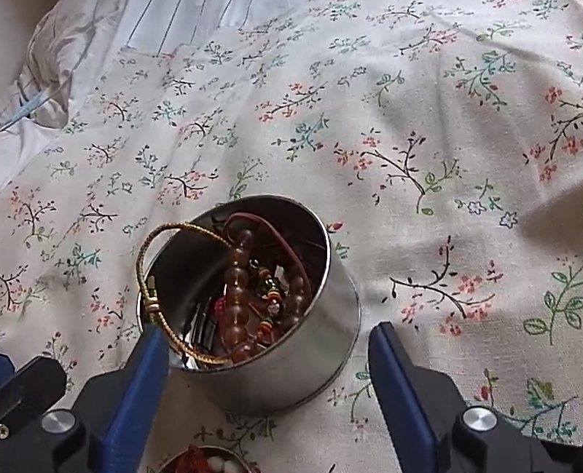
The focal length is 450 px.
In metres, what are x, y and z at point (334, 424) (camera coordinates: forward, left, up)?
(0.179, -0.019, -0.080)

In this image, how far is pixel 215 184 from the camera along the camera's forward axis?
0.32 meters

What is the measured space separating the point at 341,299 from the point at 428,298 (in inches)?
1.58

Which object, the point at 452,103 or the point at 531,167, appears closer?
the point at 531,167

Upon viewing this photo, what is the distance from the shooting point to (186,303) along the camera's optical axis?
0.23 meters

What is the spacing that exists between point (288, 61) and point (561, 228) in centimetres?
28.8

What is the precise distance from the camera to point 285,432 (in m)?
0.19

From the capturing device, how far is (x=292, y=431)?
18.6 centimetres

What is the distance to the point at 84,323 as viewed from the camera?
29.3cm

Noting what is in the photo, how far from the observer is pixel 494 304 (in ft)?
0.57

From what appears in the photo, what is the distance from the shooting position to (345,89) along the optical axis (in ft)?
1.02

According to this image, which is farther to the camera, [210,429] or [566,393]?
[210,429]

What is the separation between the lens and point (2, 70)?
0.74 metres

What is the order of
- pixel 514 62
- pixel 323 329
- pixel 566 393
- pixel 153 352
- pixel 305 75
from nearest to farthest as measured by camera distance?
pixel 153 352, pixel 566 393, pixel 323 329, pixel 514 62, pixel 305 75

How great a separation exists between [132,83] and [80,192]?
21.1cm

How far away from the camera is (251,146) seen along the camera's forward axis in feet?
1.04

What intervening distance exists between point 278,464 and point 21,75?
86.0cm

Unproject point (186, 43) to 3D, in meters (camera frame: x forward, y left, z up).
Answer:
(0.591, 0.148, 0.278)

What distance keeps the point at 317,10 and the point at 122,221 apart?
1.045 ft

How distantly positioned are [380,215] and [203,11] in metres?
0.54

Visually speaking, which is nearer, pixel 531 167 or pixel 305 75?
pixel 531 167

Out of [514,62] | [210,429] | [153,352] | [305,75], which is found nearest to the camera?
[153,352]

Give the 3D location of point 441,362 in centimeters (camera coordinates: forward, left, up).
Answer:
(17.2, -6.1, -5.1)
